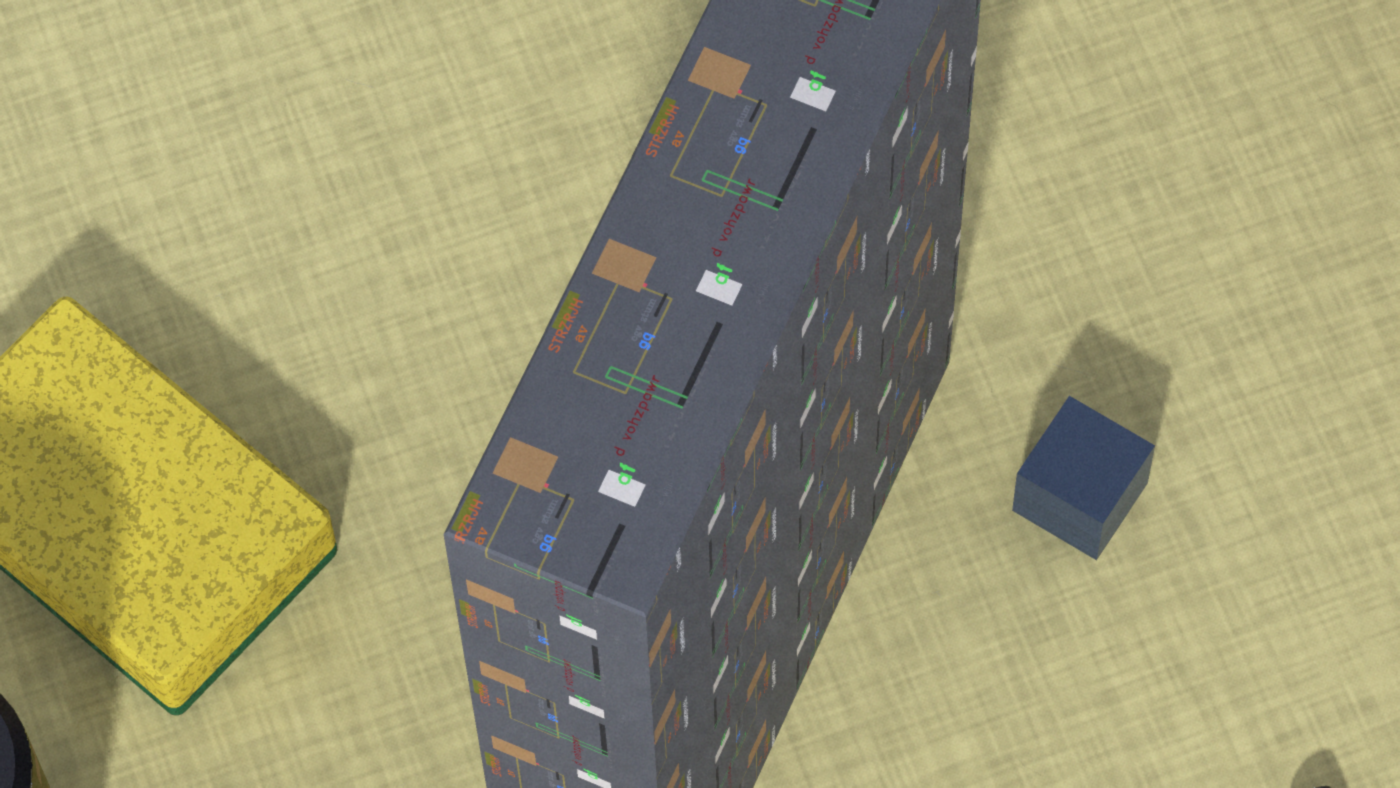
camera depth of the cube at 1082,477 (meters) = 1.4
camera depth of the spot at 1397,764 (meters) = 1.4
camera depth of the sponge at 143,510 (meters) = 1.4
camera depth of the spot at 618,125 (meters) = 1.5
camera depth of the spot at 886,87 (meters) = 1.2
